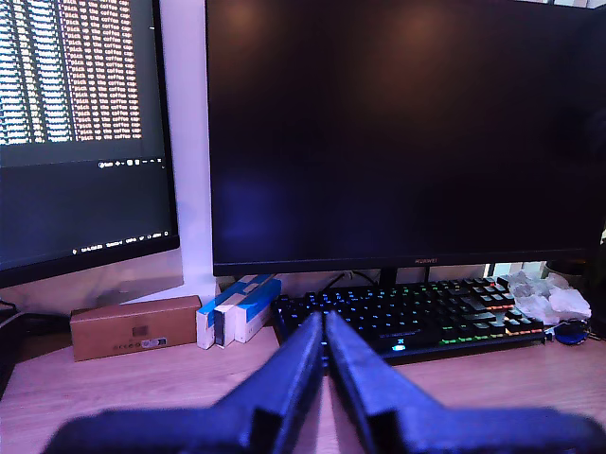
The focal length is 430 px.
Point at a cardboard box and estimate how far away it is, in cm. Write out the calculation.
Position in the image: (139, 326)
Endpoints: (133, 304), (140, 351)
Apparent size = √((140 − 133)² + (351 − 304)²) = 48 px
True size ≈ 6.1 cm
Depth = focal length × true size ÷ apparent size = 430 × 6.1 ÷ 48 = 54.6 cm
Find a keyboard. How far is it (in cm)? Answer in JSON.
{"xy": [445, 316], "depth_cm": 60.3}
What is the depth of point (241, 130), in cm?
47.6
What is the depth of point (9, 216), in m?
0.417
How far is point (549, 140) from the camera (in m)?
0.583
